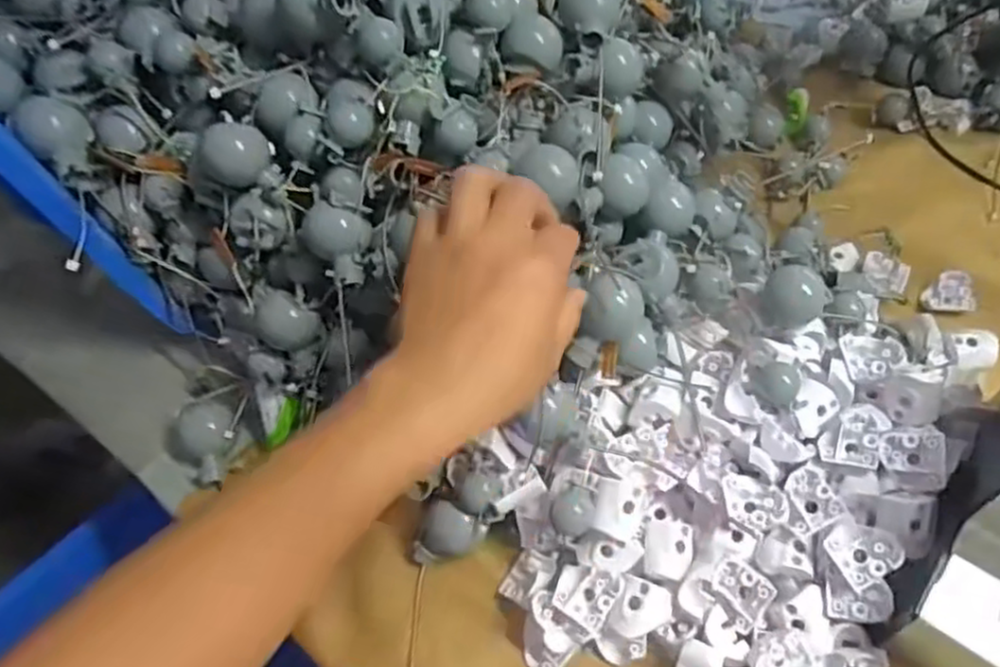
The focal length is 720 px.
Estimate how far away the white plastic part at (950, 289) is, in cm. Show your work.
Edge pixels: (918, 299), (976, 299)
Real span ≈ 4.1 cm
Span in pixels = 976 − 918 = 58 px
Depth = focal length × real span ÷ span in pixels = 720 × 4.1 ÷ 58 = 50.9 cm
